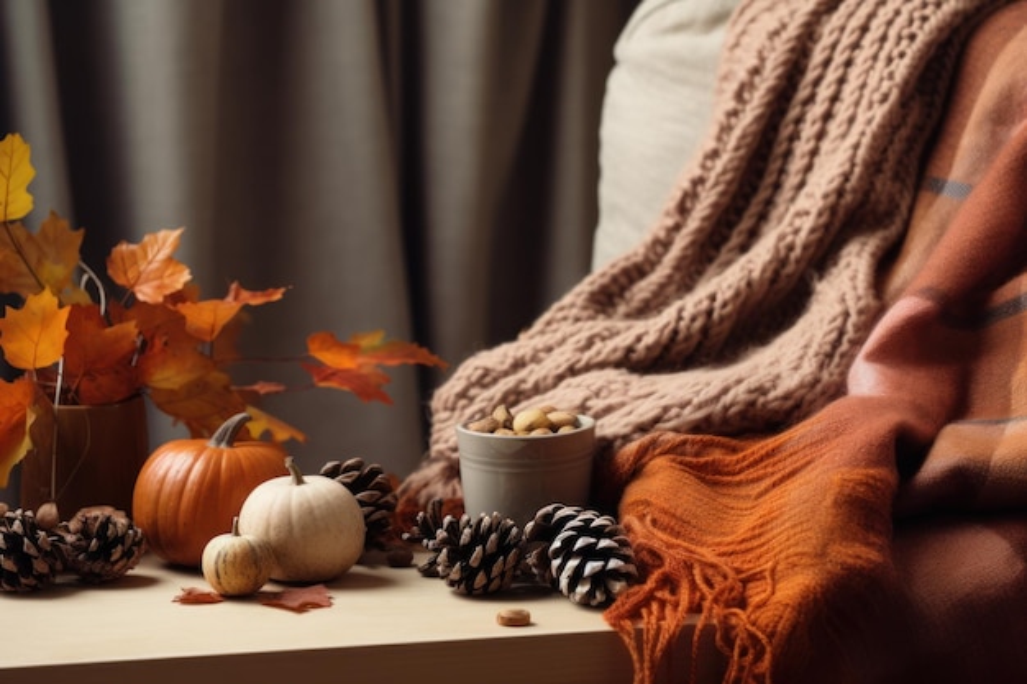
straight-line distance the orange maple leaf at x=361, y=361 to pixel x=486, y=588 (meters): 0.30
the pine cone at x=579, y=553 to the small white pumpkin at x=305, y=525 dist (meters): 0.19
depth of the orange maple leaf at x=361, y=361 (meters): 1.42
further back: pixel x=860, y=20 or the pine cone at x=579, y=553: pixel x=860, y=20
